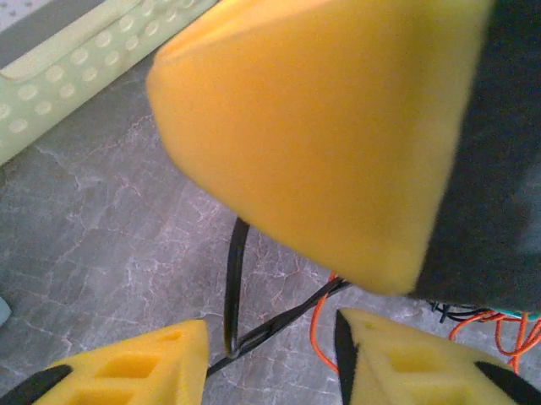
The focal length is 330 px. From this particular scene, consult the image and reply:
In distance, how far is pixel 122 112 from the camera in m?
0.20

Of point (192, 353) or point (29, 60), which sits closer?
point (192, 353)

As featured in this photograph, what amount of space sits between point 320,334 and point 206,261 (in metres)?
0.08

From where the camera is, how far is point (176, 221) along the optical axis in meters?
0.19

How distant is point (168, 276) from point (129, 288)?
0.02 meters

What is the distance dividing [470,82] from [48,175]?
21.2cm

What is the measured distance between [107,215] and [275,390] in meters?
0.13

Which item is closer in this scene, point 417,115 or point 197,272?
point 417,115

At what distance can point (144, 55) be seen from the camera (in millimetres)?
203

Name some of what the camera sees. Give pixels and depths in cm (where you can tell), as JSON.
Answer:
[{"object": "desk", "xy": [92, 219], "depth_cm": 18.4}, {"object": "orange cable", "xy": [314, 325]}]

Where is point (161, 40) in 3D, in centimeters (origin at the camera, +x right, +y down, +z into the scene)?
(-6.5, -10.1, 20.4)

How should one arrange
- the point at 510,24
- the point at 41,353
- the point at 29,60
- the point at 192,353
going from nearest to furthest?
the point at 510,24 → the point at 192,353 → the point at 29,60 → the point at 41,353

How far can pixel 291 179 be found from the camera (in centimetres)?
3.5

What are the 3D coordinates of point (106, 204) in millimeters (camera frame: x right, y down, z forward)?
(-90, 1, 187)

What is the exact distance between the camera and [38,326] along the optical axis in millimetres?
169

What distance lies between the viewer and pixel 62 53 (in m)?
0.15

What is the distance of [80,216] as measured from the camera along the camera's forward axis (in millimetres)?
183

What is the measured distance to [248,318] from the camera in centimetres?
18.5
